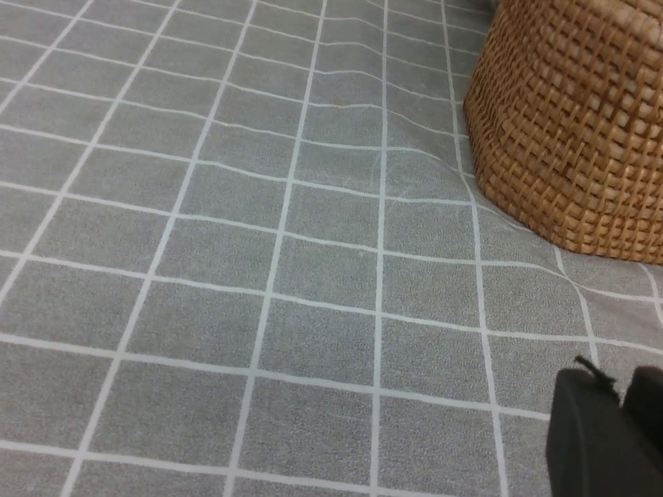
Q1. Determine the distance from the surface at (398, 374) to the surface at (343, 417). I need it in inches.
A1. Straight line: 1.2 in.

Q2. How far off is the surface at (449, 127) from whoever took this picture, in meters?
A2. It's 0.386 m away.

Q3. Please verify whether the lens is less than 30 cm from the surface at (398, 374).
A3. Yes

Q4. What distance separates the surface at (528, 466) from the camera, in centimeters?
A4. That's 22.8 cm.

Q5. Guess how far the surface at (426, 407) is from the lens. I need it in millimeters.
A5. 238 mm from the camera.

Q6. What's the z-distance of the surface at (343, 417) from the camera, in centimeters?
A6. 22.9 cm.

